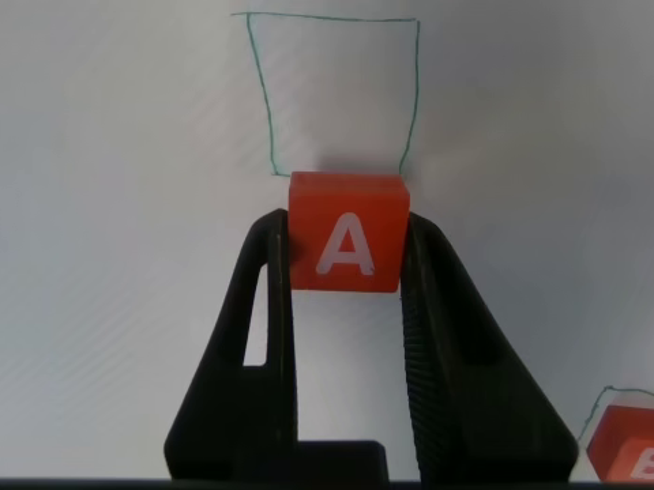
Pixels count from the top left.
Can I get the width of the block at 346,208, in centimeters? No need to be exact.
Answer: 3 cm
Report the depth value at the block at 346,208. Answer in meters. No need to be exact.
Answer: 0.11 m
